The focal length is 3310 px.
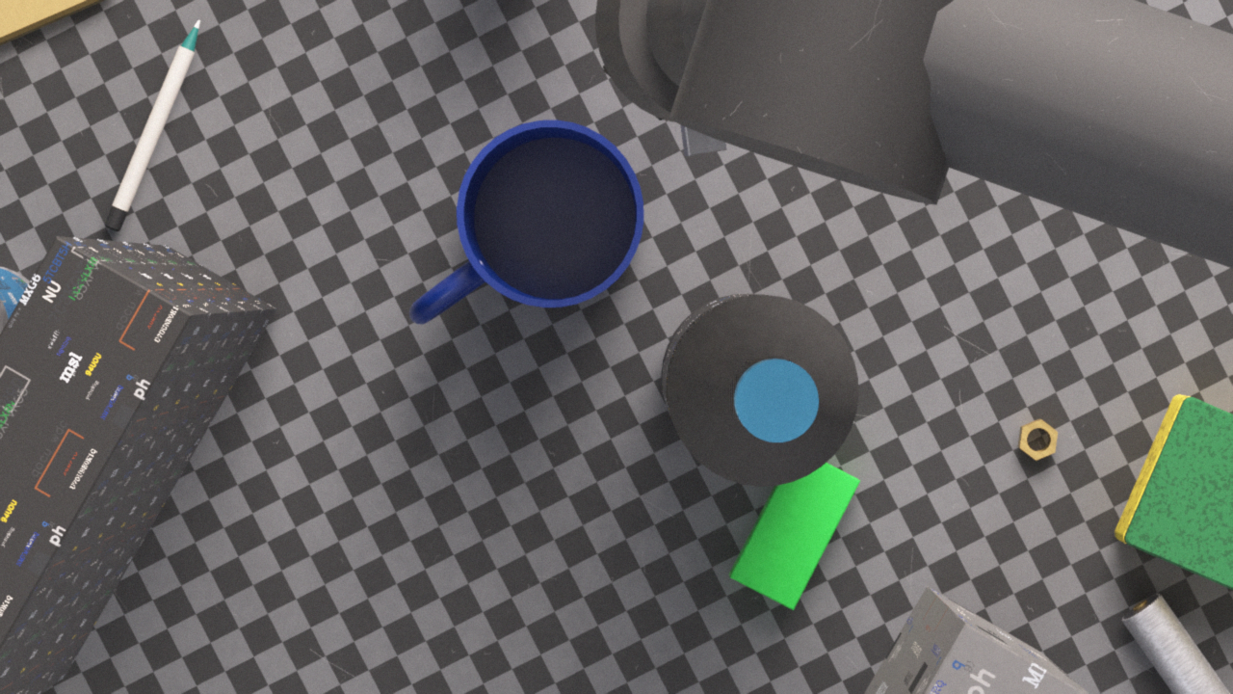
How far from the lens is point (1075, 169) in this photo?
3.520ft

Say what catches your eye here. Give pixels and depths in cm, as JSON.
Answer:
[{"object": "block", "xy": [793, 534], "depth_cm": 148.2}, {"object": "nut", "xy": [1048, 447], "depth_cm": 149.0}]

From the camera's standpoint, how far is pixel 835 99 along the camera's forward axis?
1064 mm

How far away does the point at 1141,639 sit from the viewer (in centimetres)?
148.4

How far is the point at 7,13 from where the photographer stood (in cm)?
148.3

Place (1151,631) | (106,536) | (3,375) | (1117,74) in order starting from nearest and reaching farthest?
(1117,74) → (3,375) → (106,536) → (1151,631)

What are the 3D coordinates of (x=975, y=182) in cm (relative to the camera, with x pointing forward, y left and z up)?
(149.6, -16.2, 7.4)

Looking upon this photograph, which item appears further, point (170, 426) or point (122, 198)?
point (122, 198)

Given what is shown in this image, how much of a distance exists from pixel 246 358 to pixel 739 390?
0.358 metres

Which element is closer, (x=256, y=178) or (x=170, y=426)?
(x=170, y=426)

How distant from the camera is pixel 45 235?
1497 millimetres

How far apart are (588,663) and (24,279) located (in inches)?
12.12

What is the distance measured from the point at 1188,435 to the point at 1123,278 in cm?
8.1

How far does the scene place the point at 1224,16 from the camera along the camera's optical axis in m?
1.495

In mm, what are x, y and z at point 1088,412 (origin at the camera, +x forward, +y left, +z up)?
(1498, -213, -29)

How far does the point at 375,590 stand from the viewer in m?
1.500

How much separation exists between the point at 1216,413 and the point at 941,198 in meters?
0.156

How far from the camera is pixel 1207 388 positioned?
1.498 metres
